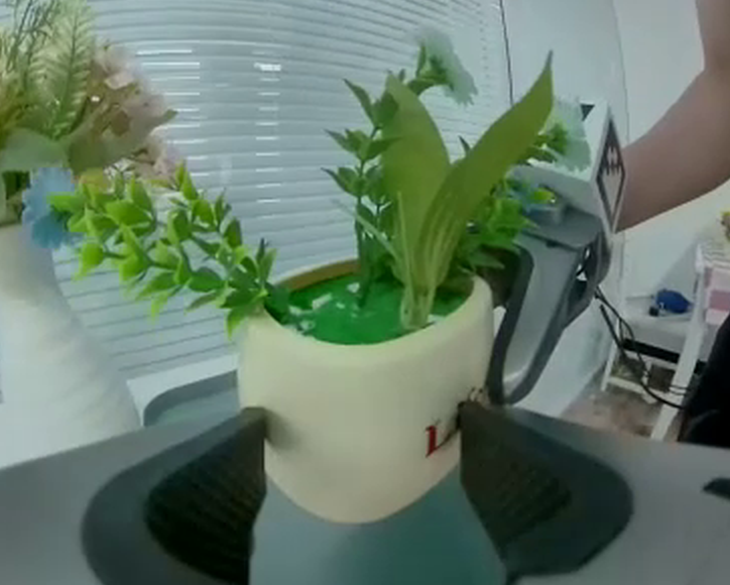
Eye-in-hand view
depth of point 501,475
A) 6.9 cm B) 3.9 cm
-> A) 6.9 cm
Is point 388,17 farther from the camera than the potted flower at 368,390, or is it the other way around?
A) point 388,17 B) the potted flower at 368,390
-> A) point 388,17
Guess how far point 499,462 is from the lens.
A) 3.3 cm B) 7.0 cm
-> B) 7.0 cm
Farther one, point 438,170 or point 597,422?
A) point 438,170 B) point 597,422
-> B) point 597,422
